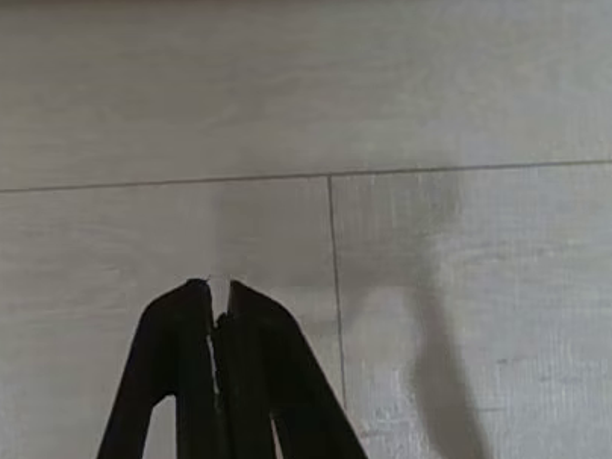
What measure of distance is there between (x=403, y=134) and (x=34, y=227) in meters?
0.243

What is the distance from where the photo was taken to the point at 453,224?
655 millimetres

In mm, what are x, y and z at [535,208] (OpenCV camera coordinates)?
(141, -11, 665)

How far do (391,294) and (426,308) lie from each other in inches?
0.91

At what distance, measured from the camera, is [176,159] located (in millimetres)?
638

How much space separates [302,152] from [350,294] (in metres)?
0.096

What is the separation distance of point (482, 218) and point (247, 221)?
0.148 metres

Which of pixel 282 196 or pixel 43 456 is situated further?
pixel 282 196

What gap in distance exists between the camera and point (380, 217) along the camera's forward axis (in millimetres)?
649

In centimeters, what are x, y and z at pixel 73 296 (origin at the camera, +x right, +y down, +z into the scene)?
(-14.6, 4.1, 60.7)

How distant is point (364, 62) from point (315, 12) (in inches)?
1.79

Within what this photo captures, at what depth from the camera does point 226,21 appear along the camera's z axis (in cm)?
66.4

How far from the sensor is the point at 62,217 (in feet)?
2.026

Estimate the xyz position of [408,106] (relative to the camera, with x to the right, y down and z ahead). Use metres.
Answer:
(0.061, -0.077, 0.668)

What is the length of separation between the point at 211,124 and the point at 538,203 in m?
0.213

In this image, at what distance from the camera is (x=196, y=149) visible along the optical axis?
641 mm

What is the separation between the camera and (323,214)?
2.112 ft

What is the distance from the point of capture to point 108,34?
2.134 ft

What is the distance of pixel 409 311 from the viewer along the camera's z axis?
2.092ft
